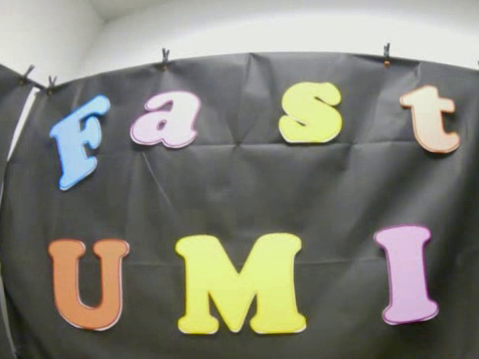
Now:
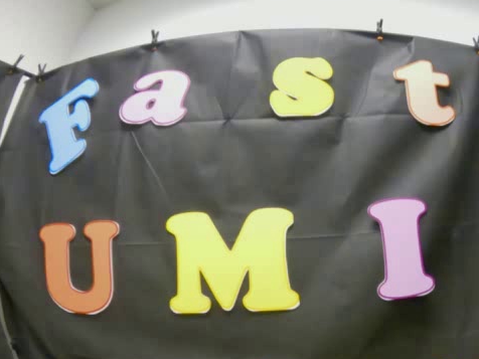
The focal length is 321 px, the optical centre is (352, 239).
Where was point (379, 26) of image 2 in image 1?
[386, 50]
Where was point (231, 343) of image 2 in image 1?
out of view
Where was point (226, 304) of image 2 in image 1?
[234, 325]
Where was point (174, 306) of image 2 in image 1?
[182, 326]
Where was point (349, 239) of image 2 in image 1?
[356, 265]
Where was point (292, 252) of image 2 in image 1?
[299, 277]
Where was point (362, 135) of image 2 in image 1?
[369, 162]
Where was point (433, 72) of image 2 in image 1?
[438, 98]
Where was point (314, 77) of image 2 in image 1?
[322, 103]
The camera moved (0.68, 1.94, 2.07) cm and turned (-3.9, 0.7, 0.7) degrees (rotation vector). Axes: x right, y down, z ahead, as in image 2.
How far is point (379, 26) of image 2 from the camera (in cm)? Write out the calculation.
In image 1: (386, 50)
Lens distortion: too large to triangulate
Depth by eye ≈ 94.0 cm
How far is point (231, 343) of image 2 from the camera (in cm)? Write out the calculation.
In image 1: out of view, so can't triangulate
Depth by eye ≈ 75.9 cm
